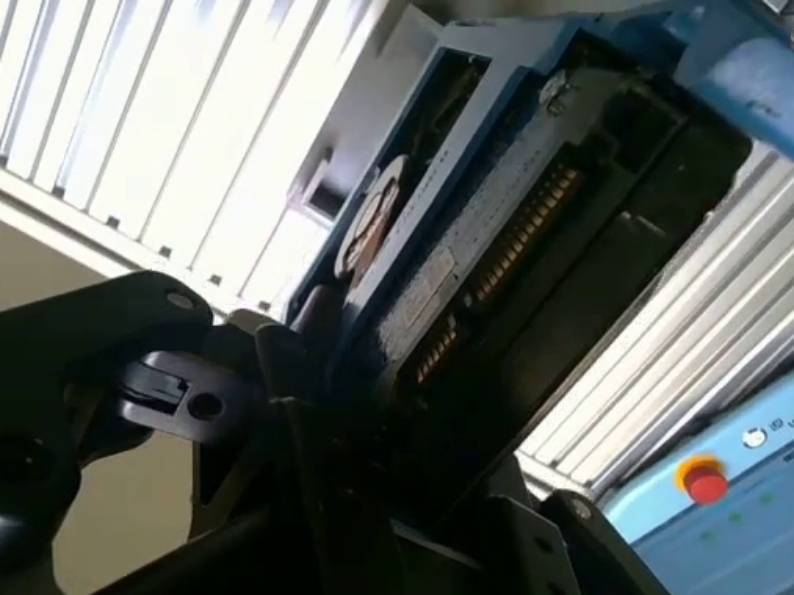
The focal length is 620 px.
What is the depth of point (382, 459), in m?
0.105
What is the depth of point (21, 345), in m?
0.083
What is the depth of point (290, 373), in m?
0.114
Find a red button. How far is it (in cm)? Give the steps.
Position in the image: (705, 484)
Edge pixels: (688, 493), (723, 476)
Size in the image = sqrt((723 - 688)**2 + (493 - 476)**2) = 39 px
Physical size ~ 2.9 cm
Distance from the camera = focal length * physical size / size in the image = 620 * 2.9 / 39 = 46.1 cm
